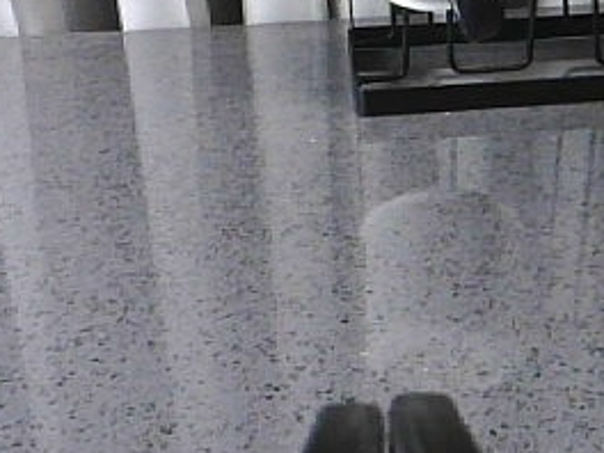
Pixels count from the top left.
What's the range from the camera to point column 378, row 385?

0.345m

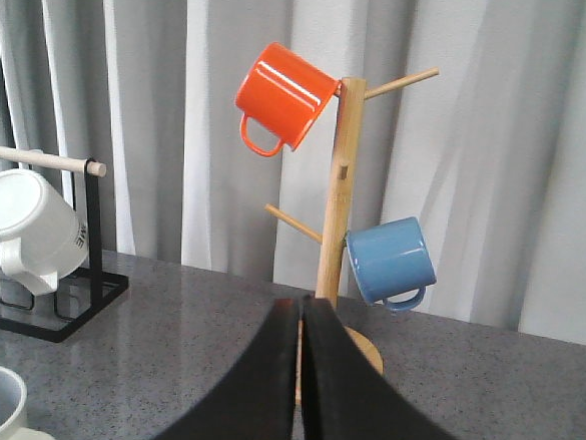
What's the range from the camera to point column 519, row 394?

0.483m

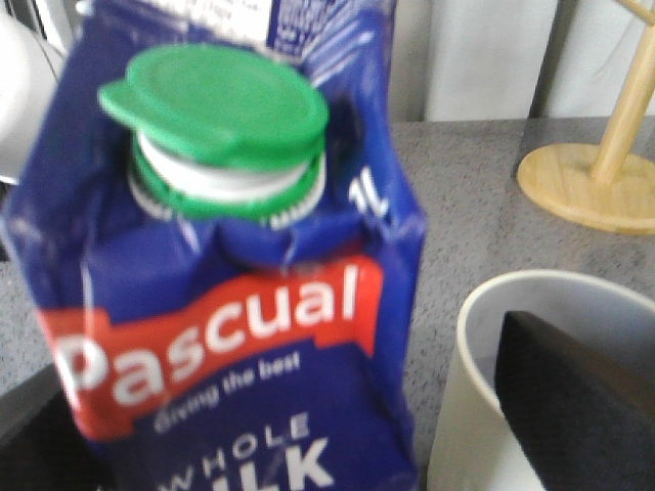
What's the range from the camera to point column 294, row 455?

0.091m

